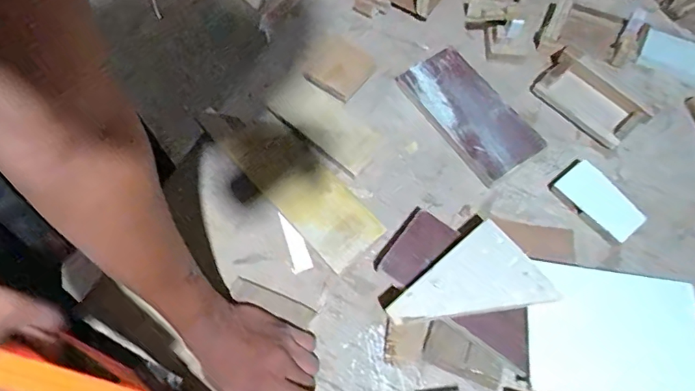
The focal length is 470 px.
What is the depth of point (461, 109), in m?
0.60
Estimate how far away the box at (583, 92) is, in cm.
60.5
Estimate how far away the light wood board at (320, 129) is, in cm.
62.6
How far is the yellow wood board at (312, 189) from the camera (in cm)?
59.1
